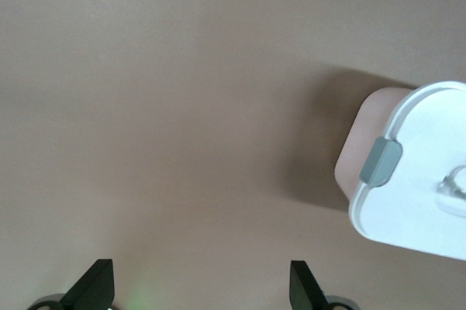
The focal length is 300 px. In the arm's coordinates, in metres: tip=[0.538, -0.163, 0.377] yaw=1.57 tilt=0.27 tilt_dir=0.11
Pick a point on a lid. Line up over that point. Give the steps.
Lid: at (408, 204)
Where the gripper would land: (206, 122)
Error right in the image ≈ 0.279 m
Error up in the image ≈ -0.089 m
Image right, in the arm's axes = (cos(yaw), sin(yaw)) = (cos(1.57), sin(1.57)) = (0.001, 1.000)
Image up, in the arm's axes = (-sin(yaw), cos(yaw)) = (-1.000, 0.001)
Move = error right × image right + error up × image up = 0.279 × (0.001, 1.000) + (-0.089) × (-1.000, 0.001) = (0.089, 0.279) m
Goal = tip + move = (0.538, -0.163) + (0.089, 0.279) = (0.627, 0.116) m
Length of the move = √(0.089² + 0.279²) = 0.293 m
Already lined up (within 0.02 m)? 0.293 ≥ 0.02, so no
